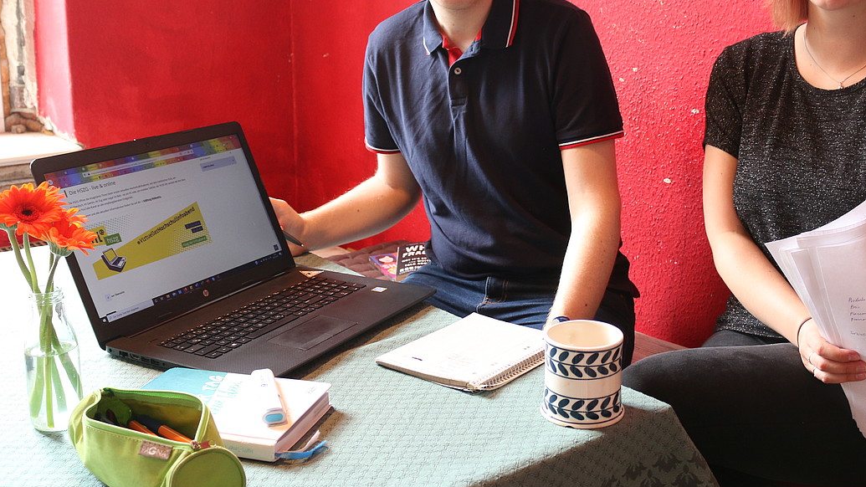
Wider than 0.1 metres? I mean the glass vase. no
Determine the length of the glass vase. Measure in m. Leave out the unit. 0.14
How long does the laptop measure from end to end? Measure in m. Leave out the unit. 0.45
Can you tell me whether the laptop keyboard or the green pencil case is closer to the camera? green pencil case
